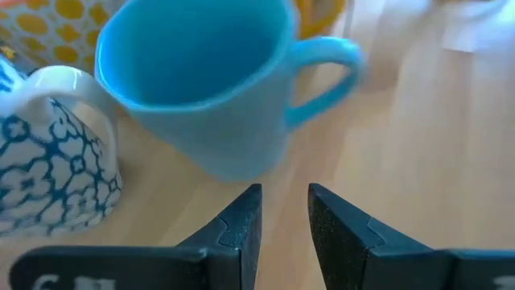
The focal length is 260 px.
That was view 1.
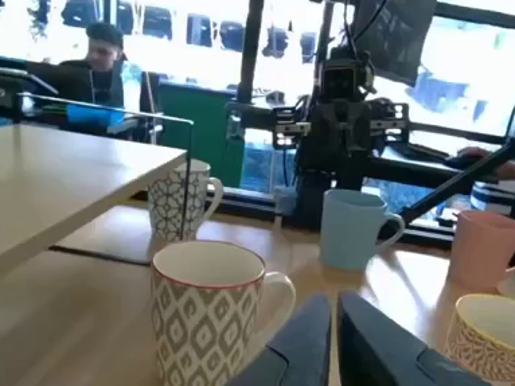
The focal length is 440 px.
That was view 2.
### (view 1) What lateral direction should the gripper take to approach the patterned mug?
Left.

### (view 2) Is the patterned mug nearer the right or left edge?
Right.

